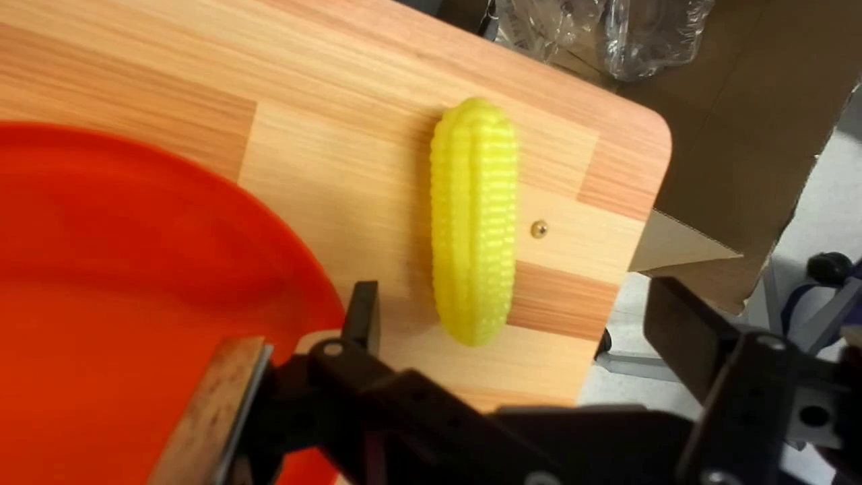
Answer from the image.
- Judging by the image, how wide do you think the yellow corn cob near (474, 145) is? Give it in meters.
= 0.03
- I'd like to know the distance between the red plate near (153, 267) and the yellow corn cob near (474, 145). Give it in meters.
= 0.11
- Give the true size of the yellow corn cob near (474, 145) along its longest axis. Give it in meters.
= 0.09
